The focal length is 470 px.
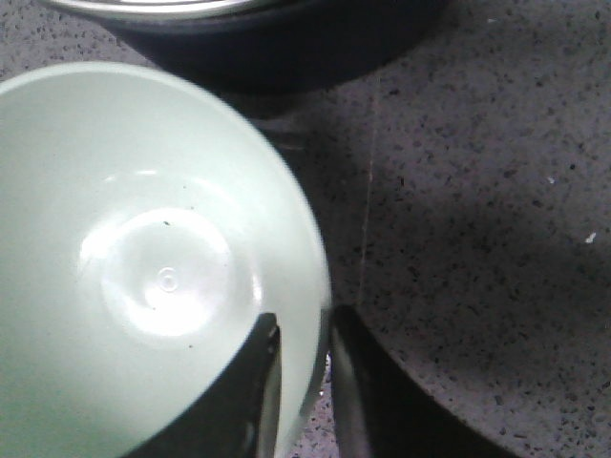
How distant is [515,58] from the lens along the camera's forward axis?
0.557 feet

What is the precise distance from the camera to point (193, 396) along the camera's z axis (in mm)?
163

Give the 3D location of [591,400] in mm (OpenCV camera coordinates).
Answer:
(102, 64, 167)

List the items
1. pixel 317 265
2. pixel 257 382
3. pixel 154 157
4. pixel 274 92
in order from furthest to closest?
pixel 274 92 > pixel 154 157 > pixel 317 265 > pixel 257 382

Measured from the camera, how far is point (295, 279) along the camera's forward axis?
13.5 cm

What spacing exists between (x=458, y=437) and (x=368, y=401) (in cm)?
1.5

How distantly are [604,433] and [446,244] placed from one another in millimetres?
86

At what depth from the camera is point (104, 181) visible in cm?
15.8

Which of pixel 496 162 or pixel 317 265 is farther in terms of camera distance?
pixel 496 162

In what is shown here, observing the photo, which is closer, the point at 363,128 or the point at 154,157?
the point at 154,157

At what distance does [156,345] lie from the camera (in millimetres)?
170

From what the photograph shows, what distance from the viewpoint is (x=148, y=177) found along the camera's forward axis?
0.159m

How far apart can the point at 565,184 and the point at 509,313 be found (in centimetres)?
5.0

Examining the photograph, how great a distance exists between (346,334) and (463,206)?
0.308 feet

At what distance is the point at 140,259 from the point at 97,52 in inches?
3.40

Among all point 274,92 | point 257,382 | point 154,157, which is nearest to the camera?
point 257,382

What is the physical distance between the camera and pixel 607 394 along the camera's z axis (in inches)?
6.55

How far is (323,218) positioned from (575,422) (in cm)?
11.5

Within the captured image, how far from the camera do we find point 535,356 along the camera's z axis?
0.555 ft

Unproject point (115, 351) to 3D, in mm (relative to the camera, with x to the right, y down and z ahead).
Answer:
(-66, 47, 167)

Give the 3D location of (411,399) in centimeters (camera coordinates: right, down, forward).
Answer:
(1.7, 2.9, 7.4)

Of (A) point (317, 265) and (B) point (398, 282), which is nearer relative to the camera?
(A) point (317, 265)

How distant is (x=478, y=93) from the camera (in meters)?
0.171
